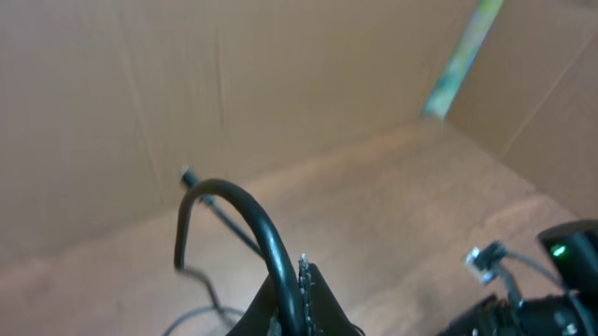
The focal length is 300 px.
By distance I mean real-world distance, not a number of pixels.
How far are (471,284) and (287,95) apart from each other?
541 millimetres

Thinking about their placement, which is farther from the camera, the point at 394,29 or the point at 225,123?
the point at 394,29

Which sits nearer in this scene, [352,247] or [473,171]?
[352,247]

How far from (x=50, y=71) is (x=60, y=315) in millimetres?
375

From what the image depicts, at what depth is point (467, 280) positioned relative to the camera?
0.612 metres

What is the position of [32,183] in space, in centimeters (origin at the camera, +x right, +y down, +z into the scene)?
(-42.9, 2.4, 48.1)

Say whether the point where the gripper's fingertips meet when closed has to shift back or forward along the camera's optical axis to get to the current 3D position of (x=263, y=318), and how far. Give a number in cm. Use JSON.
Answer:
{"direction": "back", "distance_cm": 3.5}

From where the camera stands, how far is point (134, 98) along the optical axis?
18.74 inches

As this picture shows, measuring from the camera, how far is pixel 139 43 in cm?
42.7

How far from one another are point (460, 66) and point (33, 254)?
1.135 meters

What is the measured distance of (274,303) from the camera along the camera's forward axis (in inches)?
2.64

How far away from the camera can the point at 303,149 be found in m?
0.800

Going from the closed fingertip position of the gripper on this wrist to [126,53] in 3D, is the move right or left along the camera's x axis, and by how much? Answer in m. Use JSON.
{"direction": "left", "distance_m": 0.245}

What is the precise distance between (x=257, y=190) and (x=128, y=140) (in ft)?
0.919

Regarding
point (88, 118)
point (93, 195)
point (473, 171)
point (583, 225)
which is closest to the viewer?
point (583, 225)

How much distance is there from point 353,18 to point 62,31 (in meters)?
0.476

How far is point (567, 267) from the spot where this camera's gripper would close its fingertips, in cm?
35.5

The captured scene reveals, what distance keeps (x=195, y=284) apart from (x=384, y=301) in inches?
13.63

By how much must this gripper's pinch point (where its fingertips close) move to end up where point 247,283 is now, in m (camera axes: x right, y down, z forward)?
(-0.095, 0.175, 0.455)

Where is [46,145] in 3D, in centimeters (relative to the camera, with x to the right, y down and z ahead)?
(-38.2, -3.6, 45.3)

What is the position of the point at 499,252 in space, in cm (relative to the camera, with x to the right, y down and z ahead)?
(25.2, 10.6, 38.0)

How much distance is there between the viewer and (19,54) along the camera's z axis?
0.365m

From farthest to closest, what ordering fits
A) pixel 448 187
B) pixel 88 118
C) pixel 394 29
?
pixel 448 187
pixel 394 29
pixel 88 118

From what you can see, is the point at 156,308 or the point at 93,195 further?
the point at 93,195

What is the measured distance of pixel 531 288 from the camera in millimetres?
617

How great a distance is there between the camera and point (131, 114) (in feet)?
1.614

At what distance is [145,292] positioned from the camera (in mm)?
517
